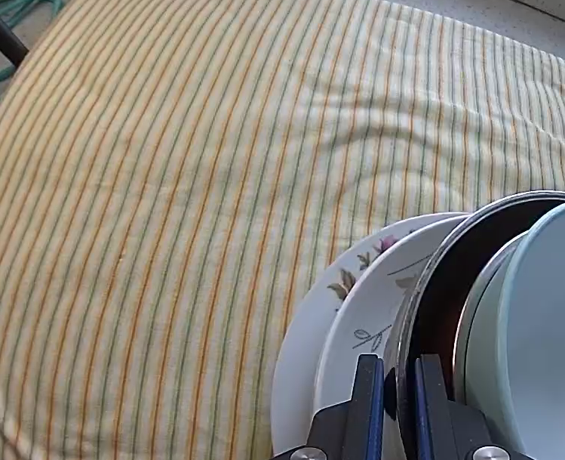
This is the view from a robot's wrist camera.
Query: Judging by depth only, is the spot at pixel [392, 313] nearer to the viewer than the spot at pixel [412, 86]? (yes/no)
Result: yes
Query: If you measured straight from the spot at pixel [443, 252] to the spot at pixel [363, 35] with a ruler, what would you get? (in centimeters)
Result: 25 centimetres
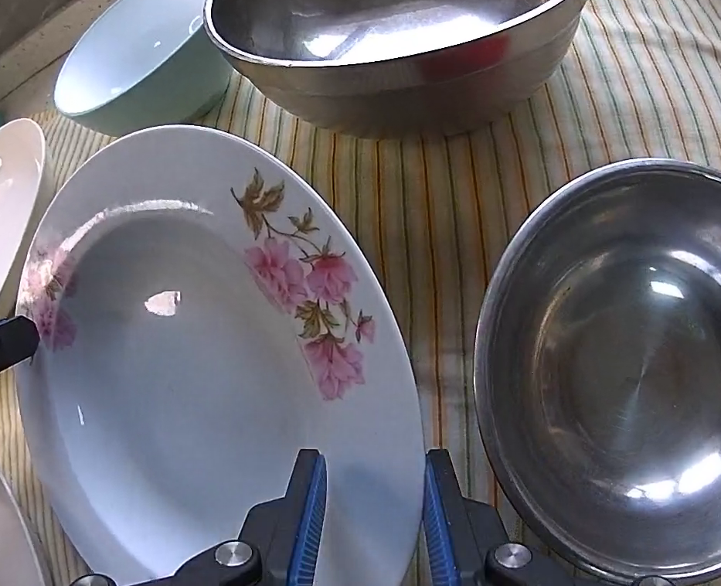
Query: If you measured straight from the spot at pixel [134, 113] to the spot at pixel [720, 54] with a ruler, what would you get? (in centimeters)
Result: 28 centimetres
